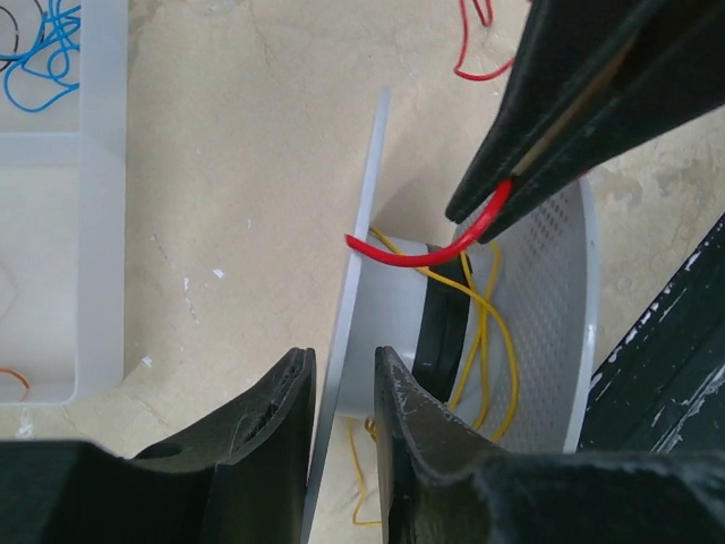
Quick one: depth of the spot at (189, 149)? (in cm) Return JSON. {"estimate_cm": 32.2}
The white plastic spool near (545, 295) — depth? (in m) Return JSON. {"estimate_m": 0.149}
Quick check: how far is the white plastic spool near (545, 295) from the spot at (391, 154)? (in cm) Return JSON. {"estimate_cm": 20.3}
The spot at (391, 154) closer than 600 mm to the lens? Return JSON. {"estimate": true}
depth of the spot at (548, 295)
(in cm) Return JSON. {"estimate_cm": 14.7}
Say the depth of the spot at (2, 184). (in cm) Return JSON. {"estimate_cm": 31.0}
